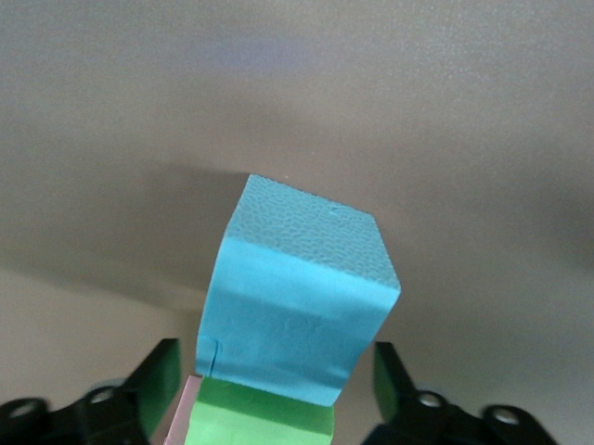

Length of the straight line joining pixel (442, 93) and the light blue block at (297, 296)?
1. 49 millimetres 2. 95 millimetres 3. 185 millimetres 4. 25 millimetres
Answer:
2
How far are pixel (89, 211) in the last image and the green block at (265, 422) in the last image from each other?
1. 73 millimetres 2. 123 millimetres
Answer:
2
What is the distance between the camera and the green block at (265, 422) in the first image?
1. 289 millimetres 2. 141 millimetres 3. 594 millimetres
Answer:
2
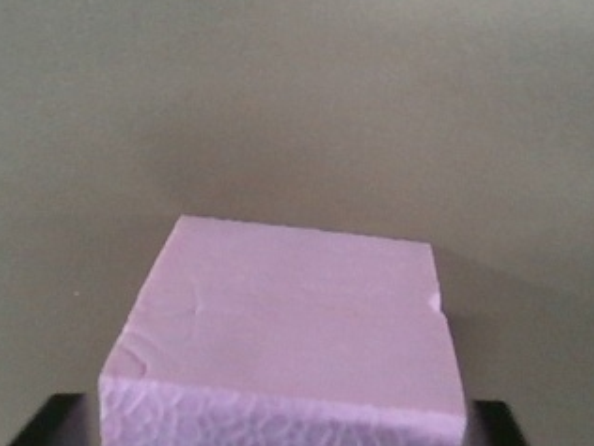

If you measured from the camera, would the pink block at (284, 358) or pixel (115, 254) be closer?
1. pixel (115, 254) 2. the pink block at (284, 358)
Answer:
2
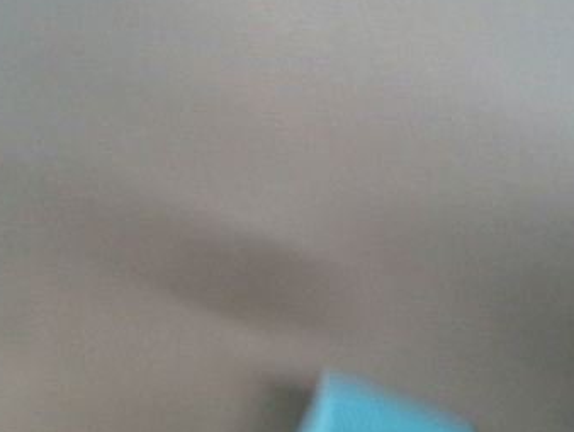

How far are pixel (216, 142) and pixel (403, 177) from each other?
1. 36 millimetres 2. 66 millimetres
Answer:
2
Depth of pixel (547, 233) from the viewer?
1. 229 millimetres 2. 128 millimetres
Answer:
1
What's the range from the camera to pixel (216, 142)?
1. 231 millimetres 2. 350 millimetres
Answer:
1
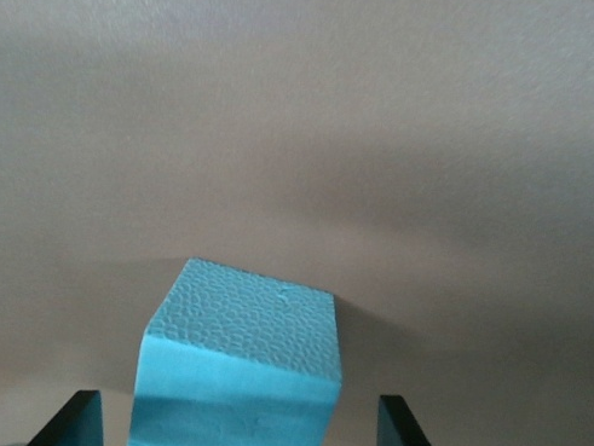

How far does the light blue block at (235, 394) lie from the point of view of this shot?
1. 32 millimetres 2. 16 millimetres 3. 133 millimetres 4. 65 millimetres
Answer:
3
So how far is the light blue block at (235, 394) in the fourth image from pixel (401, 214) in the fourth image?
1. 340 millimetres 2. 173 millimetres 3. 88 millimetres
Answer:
3
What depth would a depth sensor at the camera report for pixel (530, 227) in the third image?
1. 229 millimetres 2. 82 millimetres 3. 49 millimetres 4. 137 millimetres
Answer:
1
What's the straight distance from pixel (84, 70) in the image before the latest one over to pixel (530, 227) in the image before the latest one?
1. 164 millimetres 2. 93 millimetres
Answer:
1
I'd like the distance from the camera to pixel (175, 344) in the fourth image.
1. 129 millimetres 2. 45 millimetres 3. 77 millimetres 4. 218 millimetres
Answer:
1
